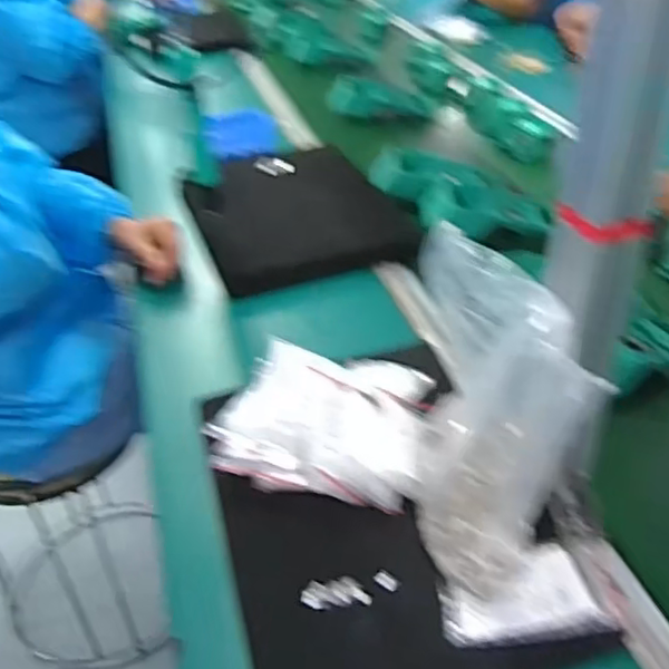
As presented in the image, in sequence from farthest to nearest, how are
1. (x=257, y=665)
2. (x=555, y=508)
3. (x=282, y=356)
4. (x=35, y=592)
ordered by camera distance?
(x=35, y=592) → (x=282, y=356) → (x=555, y=508) → (x=257, y=665)

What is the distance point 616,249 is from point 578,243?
0.023 meters

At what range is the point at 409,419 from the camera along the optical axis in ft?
1.981

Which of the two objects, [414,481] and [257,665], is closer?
[257,665]

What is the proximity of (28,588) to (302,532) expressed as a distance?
103.8cm

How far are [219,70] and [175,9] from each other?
0.404 meters

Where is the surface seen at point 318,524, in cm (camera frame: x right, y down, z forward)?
(-1.3, 15.0, 56.3)

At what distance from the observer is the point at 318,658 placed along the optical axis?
489 millimetres

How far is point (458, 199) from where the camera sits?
3.109 ft

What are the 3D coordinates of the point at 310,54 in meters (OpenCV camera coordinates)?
(-0.055, -0.649, 1.654)

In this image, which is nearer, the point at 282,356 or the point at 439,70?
the point at 282,356

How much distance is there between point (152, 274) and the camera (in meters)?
0.876

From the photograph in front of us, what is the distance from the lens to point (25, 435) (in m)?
0.905

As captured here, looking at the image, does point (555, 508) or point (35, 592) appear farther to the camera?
point (35, 592)

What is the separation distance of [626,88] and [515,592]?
1.117 feet

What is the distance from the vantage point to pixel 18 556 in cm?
135.2

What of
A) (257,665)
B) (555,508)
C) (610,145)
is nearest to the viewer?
(610,145)

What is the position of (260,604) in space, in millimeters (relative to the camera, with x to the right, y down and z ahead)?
(-54, 197, 520)

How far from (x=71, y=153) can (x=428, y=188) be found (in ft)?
3.201

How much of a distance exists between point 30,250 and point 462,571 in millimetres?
547

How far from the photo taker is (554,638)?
1.549 feet

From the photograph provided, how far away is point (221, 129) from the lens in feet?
3.589

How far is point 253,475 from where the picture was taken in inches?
22.94
